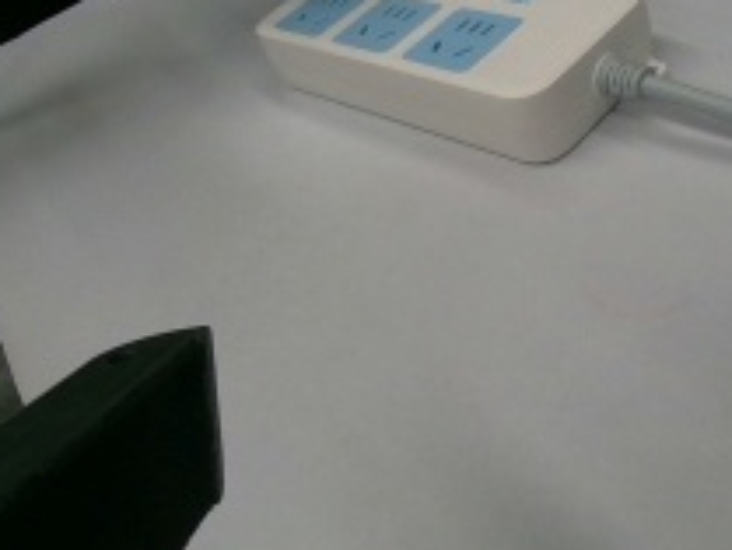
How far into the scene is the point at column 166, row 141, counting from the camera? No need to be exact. about 36 centimetres
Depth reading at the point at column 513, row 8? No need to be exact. about 27 centimetres
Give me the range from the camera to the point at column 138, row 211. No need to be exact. about 33 centimetres
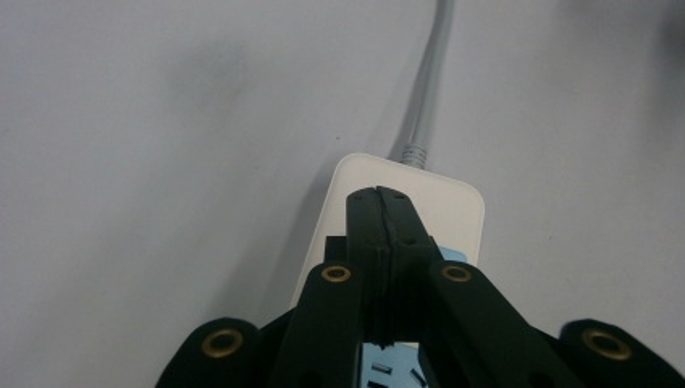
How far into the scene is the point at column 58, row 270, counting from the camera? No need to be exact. about 17 centimetres
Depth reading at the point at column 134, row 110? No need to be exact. about 20 centimetres
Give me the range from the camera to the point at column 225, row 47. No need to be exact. about 21 centimetres
